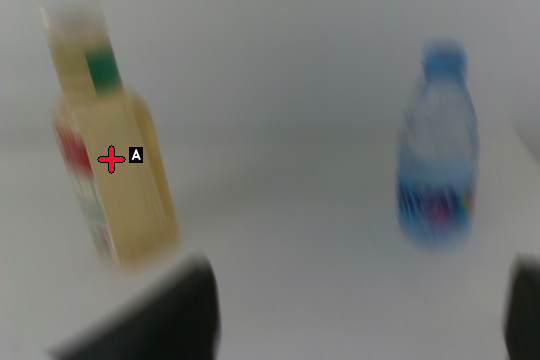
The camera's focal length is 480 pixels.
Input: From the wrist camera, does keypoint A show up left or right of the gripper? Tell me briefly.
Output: Should be left.
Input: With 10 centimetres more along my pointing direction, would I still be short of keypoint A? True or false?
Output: true
